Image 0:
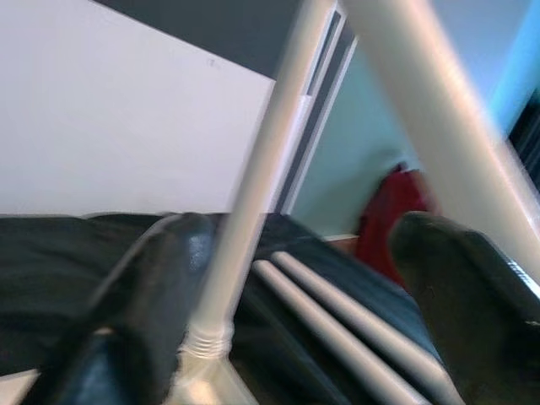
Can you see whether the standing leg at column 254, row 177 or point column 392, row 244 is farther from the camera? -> The standing leg at column 254, row 177
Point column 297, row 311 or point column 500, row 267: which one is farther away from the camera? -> Point column 297, row 311
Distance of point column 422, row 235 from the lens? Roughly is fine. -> 9 cm
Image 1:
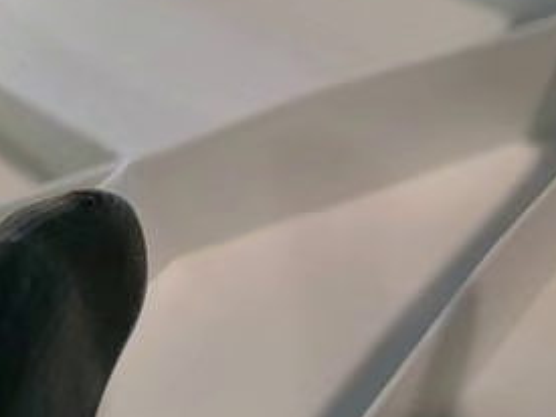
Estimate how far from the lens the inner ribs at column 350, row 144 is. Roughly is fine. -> 16 cm
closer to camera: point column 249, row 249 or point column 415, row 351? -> Point column 415, row 351
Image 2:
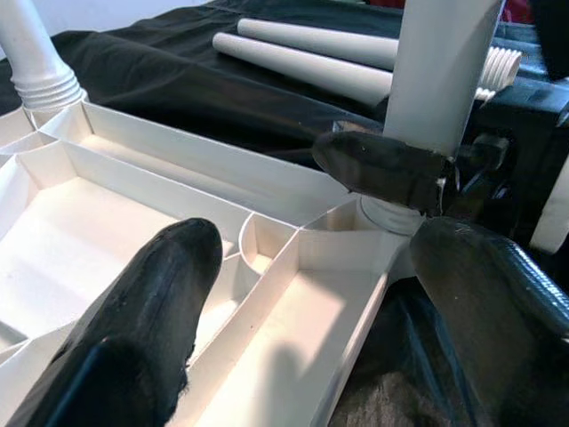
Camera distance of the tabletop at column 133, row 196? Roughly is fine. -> 25 cm
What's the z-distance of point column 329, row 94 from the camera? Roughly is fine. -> 35 cm
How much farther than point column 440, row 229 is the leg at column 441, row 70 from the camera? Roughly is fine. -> 4 cm
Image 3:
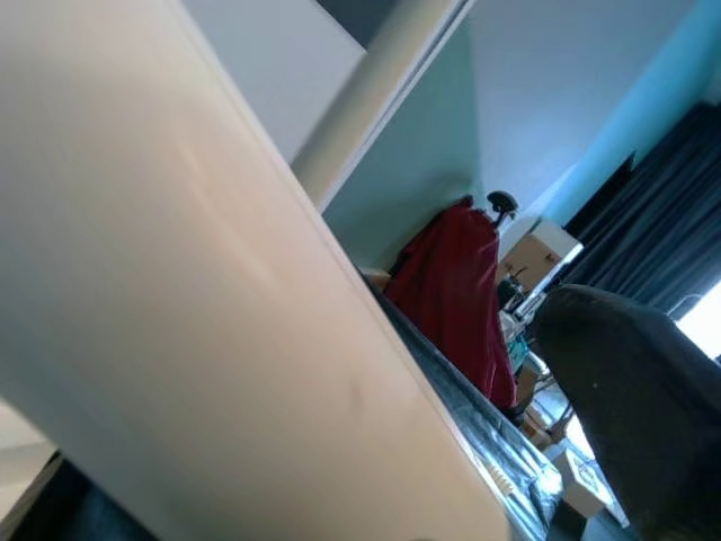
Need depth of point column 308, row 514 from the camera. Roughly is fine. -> 6 cm
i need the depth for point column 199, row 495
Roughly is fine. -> 6 cm
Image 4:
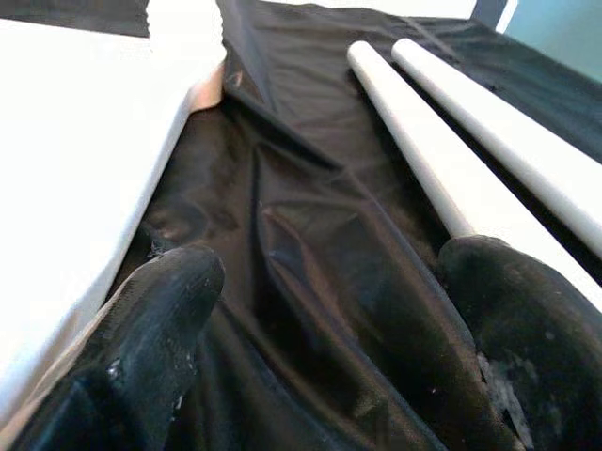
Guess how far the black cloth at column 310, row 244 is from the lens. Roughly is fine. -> 17 cm
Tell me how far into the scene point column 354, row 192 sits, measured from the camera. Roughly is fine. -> 20 cm
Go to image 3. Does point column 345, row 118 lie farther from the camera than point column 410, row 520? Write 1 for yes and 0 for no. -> 1
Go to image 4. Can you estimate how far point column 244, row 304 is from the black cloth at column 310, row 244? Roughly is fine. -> 4 cm
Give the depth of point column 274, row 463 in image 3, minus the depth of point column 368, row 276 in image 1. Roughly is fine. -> -9 cm
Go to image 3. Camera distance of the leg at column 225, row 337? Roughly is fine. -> 6 cm
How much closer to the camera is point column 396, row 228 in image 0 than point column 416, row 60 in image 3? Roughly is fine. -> 17 cm
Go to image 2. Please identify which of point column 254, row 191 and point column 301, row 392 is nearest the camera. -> Point column 301, row 392
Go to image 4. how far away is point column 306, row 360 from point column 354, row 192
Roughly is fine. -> 10 cm
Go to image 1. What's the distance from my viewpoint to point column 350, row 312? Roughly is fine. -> 15 cm
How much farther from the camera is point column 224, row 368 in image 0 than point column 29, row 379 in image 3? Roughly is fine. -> 27 cm
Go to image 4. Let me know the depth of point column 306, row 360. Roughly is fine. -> 12 cm
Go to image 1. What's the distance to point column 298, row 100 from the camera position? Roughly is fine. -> 16 cm
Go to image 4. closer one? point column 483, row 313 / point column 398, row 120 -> Point column 483, row 313
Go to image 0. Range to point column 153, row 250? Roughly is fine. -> 7 cm
